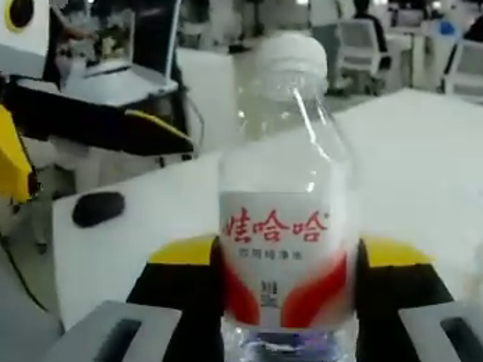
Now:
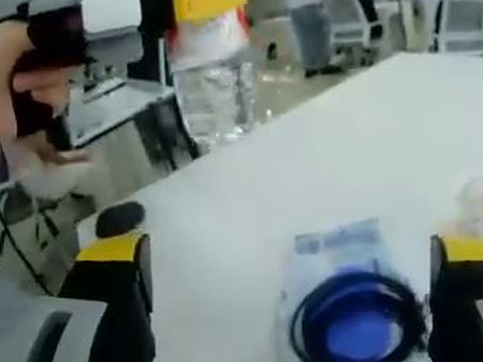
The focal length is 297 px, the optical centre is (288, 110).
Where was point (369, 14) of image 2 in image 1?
[381, 44]
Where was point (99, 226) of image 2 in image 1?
[79, 211]
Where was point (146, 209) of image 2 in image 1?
[128, 202]
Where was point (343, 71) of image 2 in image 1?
[346, 96]
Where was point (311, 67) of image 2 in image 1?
hidden
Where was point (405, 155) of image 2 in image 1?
[401, 195]
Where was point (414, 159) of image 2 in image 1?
[409, 201]
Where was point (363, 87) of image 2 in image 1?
[368, 117]
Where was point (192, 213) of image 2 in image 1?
[175, 217]
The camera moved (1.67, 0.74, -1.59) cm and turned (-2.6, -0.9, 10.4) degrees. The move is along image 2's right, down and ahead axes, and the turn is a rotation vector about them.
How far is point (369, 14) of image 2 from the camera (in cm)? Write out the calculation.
In image 1: (381, 44)
Lens distortion: too large to triangulate
Depth ~ 276.3 cm
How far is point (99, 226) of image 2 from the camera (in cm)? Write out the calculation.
In image 1: (79, 211)
Lens distortion: too large to triangulate
Depth ~ 38.2 cm
